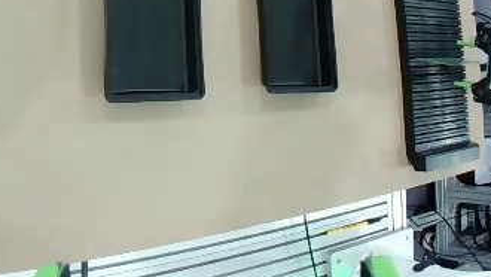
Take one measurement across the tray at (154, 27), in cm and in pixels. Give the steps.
Real size ≈ 12.8 cm
Opposite edges: (107, 28), (200, 27)
Size in pixels = √((200 - 107)² + (28 - 27)²) = 93 px
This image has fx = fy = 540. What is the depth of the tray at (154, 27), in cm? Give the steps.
Distance from the camera = focal length · real size / size in pixels = 540 · 12.8 / 93 = 74.3 cm
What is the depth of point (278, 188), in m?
0.813
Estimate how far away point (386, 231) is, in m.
1.113
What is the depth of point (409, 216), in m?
2.191
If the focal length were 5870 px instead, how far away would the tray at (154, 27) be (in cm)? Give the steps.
Distance from the camera = focal length · real size / size in pixels = 5870 · 12.8 / 93 = 807.9 cm
